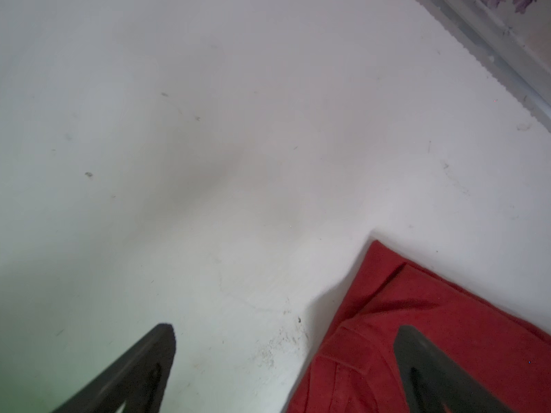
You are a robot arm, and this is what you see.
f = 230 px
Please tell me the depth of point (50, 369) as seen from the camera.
188 mm

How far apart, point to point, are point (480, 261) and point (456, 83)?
131 mm

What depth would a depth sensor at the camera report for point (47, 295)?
193 mm

